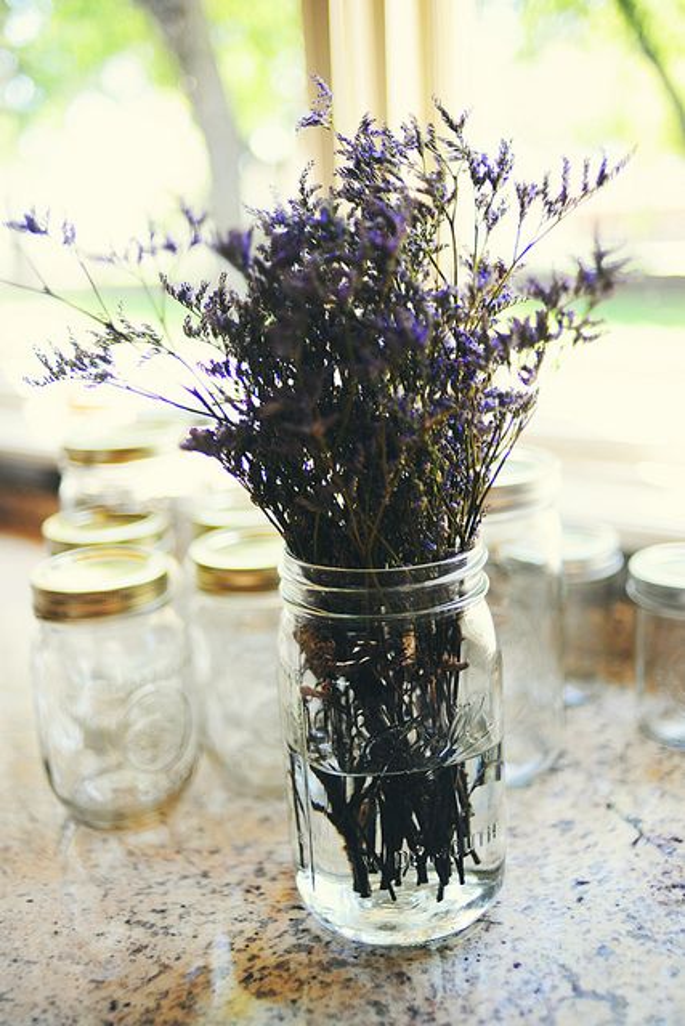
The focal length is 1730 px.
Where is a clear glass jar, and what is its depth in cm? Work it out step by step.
Position in the image: (393, 746)
Edges: (384, 569), (403, 941)
Apparent size = √((403 − 384)² + (941 − 569)²) = 372 px
Actual size ≈ 15.8 cm
Distance = focal length × actual size / apparent size = 1730 × 15.8 / 372 = 73.5 cm
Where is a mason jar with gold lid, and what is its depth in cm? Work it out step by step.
Position in the image: (111, 685)
Edges: (98, 547), (124, 823)
Apparent size = √((124 − 98)² + (823 − 547)²) = 277 px
Actual size ≈ 14.2 cm
Distance = focal length × actual size / apparent size = 1730 × 14.2 / 277 = 88.7 cm
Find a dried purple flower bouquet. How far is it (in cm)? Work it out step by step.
Position in the image: (379, 443)
Edges: (366, 898), (372, 122)
Apparent size = √((372 − 366)² + (898 − 122)²) = 776 px
Actual size ≈ 31.3 cm
Distance = focal length × actual size / apparent size = 1730 × 31.3 / 776 = 69.8 cm
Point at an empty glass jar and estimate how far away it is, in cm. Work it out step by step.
Position in the image: (528, 609)
Edges: (522, 449), (531, 776)
Apparent size = √((531 − 522)² + (776 − 449)²) = 327 px
Actual size ≈ 16.9 cm
Distance = focal length × actual size / apparent size = 1730 × 16.9 / 327 = 89.4 cm
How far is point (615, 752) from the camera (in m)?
0.90
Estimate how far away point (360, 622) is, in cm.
71.7
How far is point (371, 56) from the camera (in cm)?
91.8
